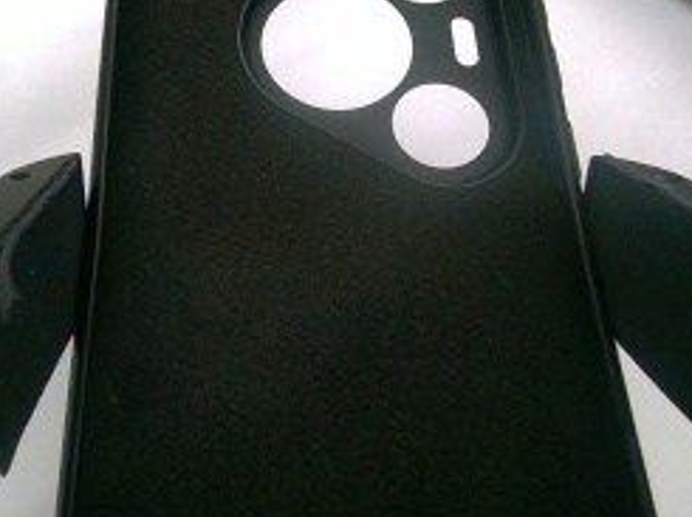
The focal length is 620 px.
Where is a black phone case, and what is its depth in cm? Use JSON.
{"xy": [346, 365], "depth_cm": 8.4}
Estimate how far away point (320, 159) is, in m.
0.097
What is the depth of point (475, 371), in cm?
8.3
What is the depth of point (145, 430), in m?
0.081
